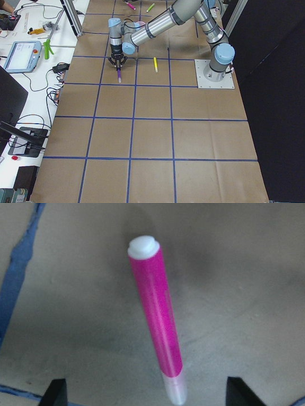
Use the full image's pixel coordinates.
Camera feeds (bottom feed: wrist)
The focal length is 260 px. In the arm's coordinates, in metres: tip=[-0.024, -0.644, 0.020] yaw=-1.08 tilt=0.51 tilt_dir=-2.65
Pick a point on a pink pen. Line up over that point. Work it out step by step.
Pink pen: at (158, 318)
Spot straight below the gripper: (143, 357)
Error right in the picture ≈ 0.008 m
Error up in the picture ≈ 0.045 m
Picture right, in the arm's axes = (cos(yaw), sin(yaw)) = (cos(-1.08), sin(-1.08)) = (0.471, -0.882)
Picture up, in the arm's axes = (-sin(yaw), cos(yaw)) = (0.882, 0.471)
Move = error right × picture right + error up × picture up = 0.008 × (0.471, -0.882) + 0.045 × (0.882, 0.471) = (0.043, 0.014) m
New position = tip + move = (-0.024, -0.644) + (0.043, 0.014) = (0.019, -0.630) m
Length of the move = √(0.043² + 0.014²) = 0.045 m
Already lined up (within 0.02 m)? 0.045 ≥ 0.02, so no
